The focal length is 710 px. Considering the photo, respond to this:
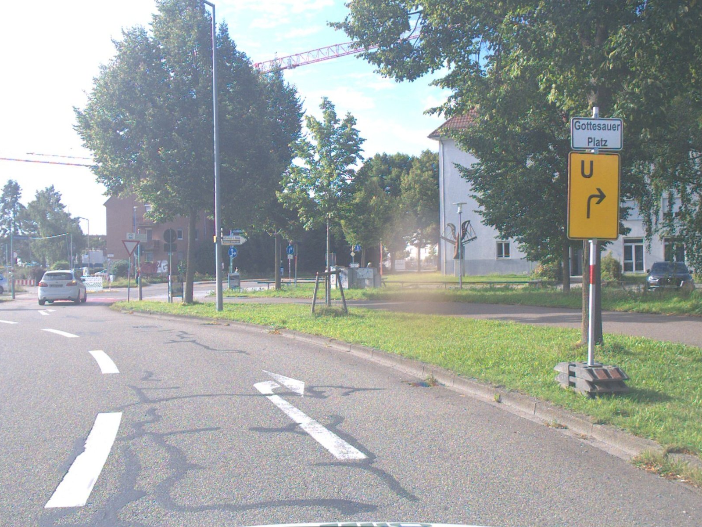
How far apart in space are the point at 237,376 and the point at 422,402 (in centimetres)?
305

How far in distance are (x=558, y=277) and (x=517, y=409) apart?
152 feet

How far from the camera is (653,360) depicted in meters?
9.69

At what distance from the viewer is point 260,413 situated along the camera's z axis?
7.40 meters

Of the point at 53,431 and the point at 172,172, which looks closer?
the point at 53,431

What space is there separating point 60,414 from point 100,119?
1948 cm

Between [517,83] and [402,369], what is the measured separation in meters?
4.69

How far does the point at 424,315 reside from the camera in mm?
18919

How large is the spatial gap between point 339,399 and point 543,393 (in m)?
2.25

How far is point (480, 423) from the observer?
22.7 feet

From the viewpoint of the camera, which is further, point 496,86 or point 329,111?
point 329,111

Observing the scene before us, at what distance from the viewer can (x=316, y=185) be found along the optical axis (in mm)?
19120

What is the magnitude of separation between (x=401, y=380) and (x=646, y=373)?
3038 mm

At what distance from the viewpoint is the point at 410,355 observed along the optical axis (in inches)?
435

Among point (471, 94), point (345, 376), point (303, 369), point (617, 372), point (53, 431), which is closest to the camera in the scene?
point (53, 431)

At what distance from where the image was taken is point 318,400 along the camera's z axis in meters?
8.11

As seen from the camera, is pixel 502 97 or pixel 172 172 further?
pixel 172 172

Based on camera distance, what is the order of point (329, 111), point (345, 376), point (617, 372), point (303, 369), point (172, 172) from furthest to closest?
1. point (172, 172)
2. point (329, 111)
3. point (303, 369)
4. point (345, 376)
5. point (617, 372)

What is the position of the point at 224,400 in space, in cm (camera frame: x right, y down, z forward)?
(-144, 149, 806)

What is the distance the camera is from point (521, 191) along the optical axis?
74.7 ft

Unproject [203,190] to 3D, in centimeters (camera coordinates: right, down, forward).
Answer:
(-528, -249, 2532)

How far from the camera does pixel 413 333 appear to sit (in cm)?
1454

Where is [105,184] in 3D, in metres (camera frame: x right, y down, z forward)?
(-9.65, -2.95, 27.65)
